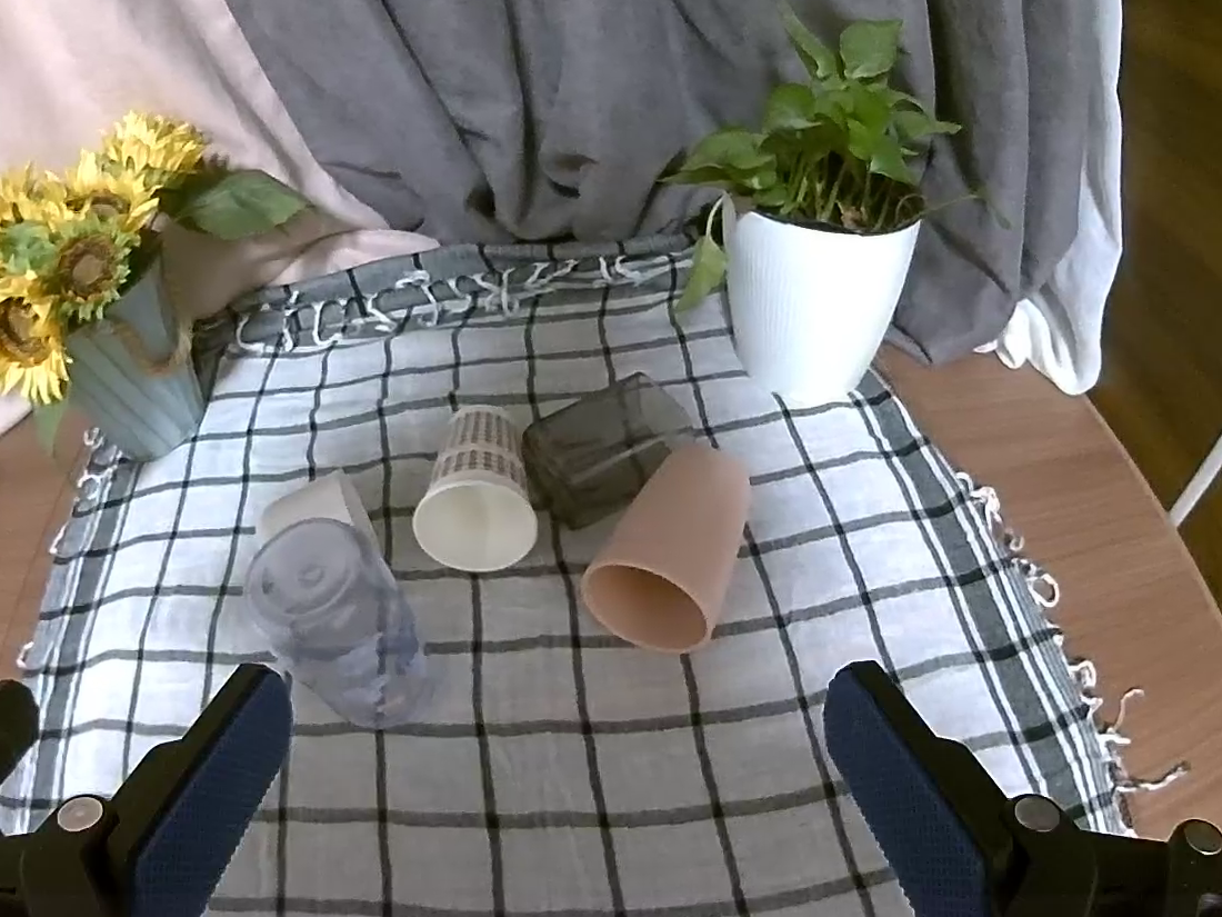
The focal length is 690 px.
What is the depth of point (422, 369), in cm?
56.8
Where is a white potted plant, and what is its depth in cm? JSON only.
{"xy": [821, 206], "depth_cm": 40.9}
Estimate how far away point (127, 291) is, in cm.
42.2
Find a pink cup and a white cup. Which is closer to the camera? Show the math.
Pink cup: at (667, 567), depth ≈ 33.2 cm
White cup: at (476, 517), depth ≈ 39.9 cm
Comparison: 33.2 < 39.9
Closer: pink cup
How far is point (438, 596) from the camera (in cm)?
41.8
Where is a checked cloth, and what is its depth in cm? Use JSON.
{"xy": [611, 878], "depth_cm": 29.6}
